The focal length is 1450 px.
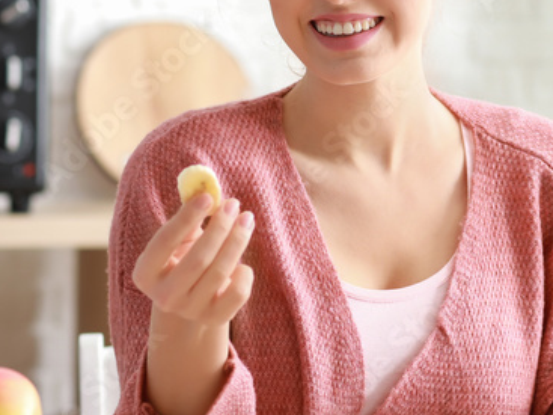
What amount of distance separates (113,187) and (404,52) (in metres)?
1.66

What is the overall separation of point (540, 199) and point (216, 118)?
34 centimetres

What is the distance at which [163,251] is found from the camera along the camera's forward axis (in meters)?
1.09

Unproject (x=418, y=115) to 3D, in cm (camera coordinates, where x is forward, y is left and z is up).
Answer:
(153, -15, 10)

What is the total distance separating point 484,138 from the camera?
5.03 ft

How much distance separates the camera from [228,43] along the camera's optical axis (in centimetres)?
308

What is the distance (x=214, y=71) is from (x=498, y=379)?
1.73 metres

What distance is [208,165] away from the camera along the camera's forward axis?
143 cm

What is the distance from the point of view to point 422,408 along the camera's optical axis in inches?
54.0

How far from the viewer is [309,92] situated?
1.50 meters

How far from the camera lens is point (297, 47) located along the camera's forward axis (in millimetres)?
1440

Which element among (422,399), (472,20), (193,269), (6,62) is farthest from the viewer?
(472,20)

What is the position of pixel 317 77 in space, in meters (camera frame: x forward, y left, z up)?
(1.48, -0.04, 0.13)

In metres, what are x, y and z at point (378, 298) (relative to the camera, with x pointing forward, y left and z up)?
(1.42, -0.10, -0.09)

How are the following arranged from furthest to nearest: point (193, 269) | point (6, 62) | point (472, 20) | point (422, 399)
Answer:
point (472, 20)
point (6, 62)
point (422, 399)
point (193, 269)

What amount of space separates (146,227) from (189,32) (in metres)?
1.68

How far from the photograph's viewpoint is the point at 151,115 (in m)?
3.01

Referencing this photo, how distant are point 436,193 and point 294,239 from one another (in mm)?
178

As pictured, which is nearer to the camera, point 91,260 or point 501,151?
point 501,151

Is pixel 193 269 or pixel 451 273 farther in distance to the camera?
pixel 451 273

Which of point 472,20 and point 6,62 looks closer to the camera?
point 6,62

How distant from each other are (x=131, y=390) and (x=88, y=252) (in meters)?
1.58

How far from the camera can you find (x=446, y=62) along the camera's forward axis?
125 inches
